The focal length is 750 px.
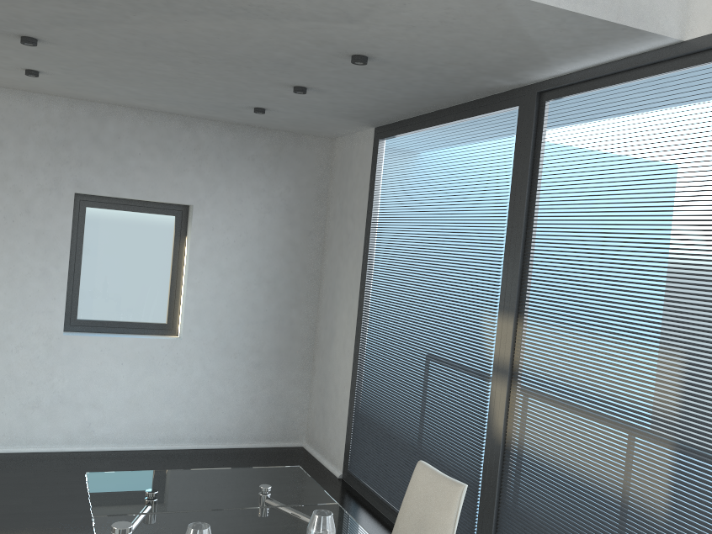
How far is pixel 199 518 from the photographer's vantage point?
273 cm

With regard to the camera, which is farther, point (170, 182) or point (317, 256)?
point (317, 256)

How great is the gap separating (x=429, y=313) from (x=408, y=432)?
788 mm

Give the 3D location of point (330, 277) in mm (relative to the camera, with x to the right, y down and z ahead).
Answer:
(-216, 86, 6305)

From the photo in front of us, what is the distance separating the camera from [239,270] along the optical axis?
626 cm

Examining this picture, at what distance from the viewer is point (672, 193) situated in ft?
9.62

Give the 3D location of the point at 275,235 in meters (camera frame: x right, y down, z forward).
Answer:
(-0.68, -0.26, 6.36)

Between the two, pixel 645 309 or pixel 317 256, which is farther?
pixel 317 256

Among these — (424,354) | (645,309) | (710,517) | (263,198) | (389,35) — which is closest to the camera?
(710,517)

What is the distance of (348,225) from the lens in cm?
601

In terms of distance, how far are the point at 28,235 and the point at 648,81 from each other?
4492 millimetres

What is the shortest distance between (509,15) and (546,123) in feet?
3.35

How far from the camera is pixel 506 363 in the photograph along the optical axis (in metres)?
3.84

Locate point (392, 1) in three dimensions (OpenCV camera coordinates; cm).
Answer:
(14, -99, 278)

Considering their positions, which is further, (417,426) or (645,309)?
(417,426)

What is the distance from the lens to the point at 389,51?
348cm

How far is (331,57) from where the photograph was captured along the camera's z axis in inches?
146

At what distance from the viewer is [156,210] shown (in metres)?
6.17

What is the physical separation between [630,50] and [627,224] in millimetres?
726

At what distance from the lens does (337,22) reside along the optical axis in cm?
311

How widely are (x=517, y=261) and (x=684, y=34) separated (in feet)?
4.44

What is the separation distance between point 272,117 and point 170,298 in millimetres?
1768

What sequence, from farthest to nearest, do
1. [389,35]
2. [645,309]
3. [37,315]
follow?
[37,315]
[389,35]
[645,309]
